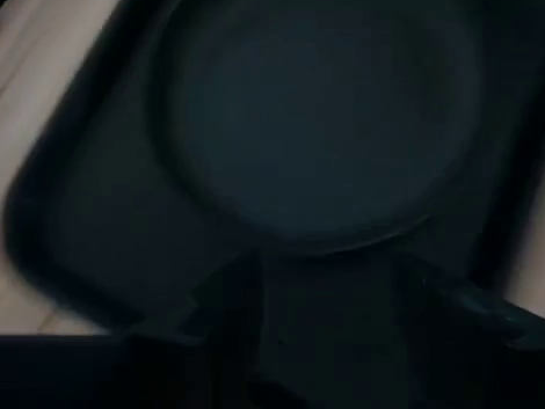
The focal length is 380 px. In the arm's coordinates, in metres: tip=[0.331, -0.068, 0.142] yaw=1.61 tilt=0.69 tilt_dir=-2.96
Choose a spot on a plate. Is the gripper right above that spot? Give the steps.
Plate: at (320, 119)
Spot straight below the gripper: (342, 305)
Offset right in the picture ≈ -0.011 m
Offset up in the picture ≈ 0.136 m
Picture right, in the arm's axes = (cos(yaw), sin(yaw)) = (cos(1.61), sin(1.61)) = (-0.039, 0.999)
Picture up, in the arm's axes = (-sin(yaw), cos(yaw)) = (-0.999, -0.039)
Move = offset right × picture right + offset up × picture up = -0.011 × (-0.039, 0.999) + 0.136 × (-0.999, -0.039) = (-0.135, -0.016) m
Goal = tip + move = (0.331, -0.068) + (-0.135, -0.016) = (0.196, -0.084) m
Distance to move = √((-0.135)² + (-0.016)²) = 0.136 m
Lined up (within 0.02 m)? 0.136 ≥ 0.02, so no
